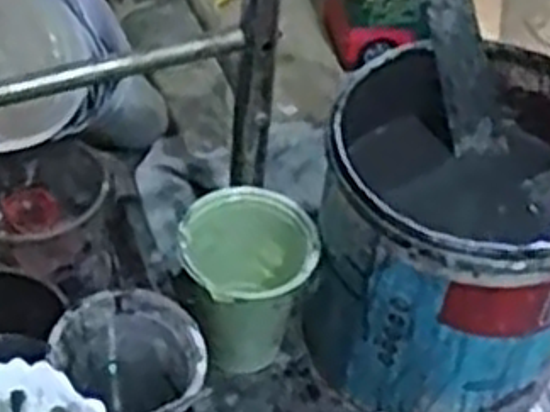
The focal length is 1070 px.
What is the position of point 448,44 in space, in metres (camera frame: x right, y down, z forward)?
(0.106, -0.100, 0.691)

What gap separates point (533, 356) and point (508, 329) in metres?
0.05

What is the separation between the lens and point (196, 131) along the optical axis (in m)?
0.90

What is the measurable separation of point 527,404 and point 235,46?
31.3cm

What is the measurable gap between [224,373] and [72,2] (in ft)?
0.91

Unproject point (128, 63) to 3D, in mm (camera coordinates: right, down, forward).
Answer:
(-86, -83, 625)

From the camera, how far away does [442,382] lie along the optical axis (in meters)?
0.69

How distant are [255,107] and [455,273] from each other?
0.17 metres

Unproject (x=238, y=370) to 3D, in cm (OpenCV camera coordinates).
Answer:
(-2.6, 11.4, 74.2)

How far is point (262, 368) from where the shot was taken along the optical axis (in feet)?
2.46

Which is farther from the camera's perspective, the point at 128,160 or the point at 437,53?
the point at 128,160

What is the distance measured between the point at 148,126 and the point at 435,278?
1.009 feet

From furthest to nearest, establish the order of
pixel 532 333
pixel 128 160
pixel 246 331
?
pixel 128 160 → pixel 246 331 → pixel 532 333

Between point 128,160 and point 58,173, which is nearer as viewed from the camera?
point 58,173

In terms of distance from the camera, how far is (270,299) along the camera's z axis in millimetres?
678

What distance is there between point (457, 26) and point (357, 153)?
0.349 feet

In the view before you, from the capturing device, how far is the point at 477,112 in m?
0.72

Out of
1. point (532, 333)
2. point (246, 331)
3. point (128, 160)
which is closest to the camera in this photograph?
point (532, 333)

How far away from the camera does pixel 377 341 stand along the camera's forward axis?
68.2 centimetres

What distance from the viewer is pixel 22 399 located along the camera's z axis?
557 millimetres

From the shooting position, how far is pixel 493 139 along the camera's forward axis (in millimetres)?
725

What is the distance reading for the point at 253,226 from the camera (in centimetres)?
72.5
